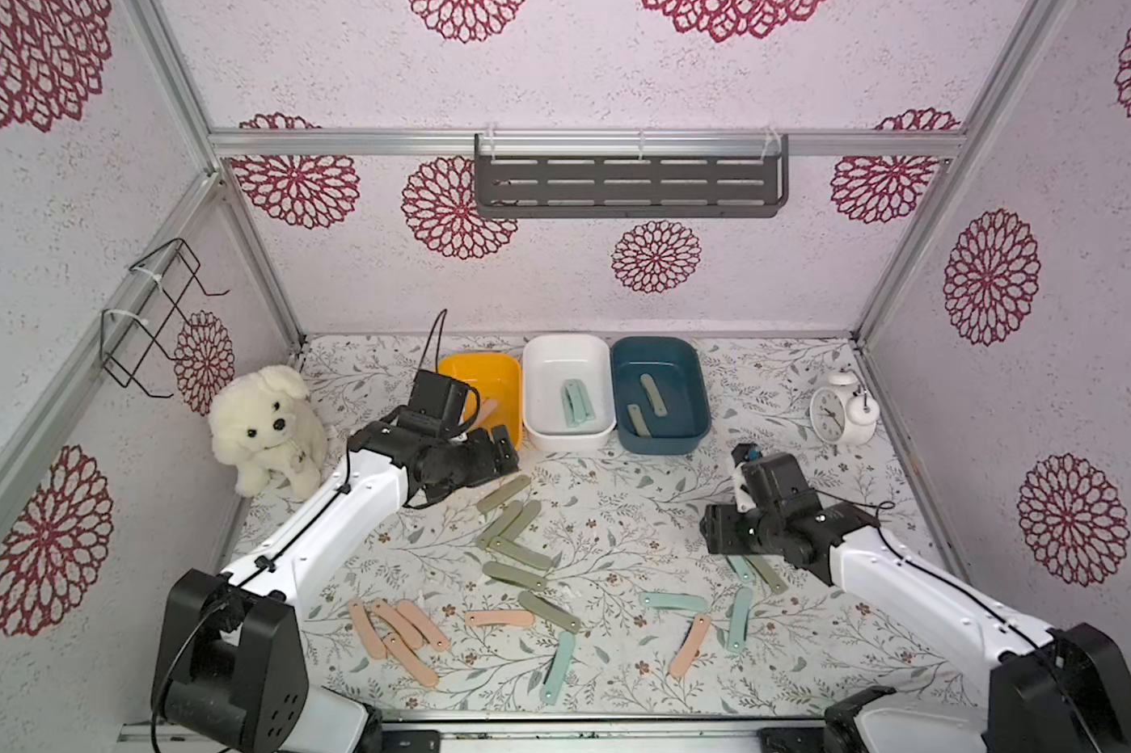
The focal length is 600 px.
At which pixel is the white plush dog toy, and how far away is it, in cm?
(263, 426), 88.1 cm
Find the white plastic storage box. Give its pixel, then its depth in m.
(569, 379), 1.155 m
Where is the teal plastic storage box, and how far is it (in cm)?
(678, 368), 115.6 cm
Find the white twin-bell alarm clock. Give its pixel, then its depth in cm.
(843, 417), 98.5 cm
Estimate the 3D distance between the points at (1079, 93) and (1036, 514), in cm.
56.3
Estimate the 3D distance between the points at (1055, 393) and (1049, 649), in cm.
52.5
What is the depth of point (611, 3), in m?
0.810
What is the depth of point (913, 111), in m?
0.932
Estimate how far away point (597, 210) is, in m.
0.959
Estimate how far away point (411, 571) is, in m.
0.919
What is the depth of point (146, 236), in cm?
83.3
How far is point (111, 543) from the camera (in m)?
0.769
